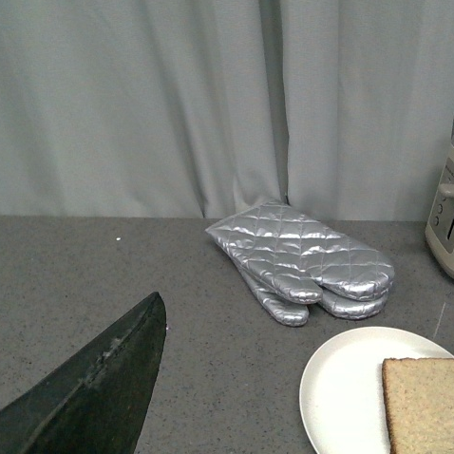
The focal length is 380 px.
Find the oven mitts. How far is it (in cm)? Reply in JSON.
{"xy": [303, 259], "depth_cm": 54.5}
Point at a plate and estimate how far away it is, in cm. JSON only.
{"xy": [346, 392], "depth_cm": 40.0}
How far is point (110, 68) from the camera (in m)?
0.55
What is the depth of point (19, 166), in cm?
63.5
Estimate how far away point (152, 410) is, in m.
0.37
